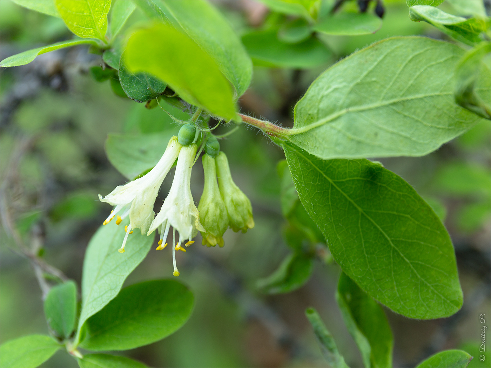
### The white tubular flower seen at (180, 206) — how long is it?
Lengthwise, the white tubular flower seen at (180, 206) comes in at around 21 mm.

### Could you tell me how long the green flower bud seen at (212, 206) is in the real world?
The object referred to as the green flower bud seen at (212, 206) is roughly 15 mm long.

### The green flower bud seen at (212, 206) — how wide is it in reality?
The green flower bud seen at (212, 206) measures 4 mm across.

### the green leaf seen at (384, 101) how wide
The green leaf seen at (384, 101) has a width of 15 mm.

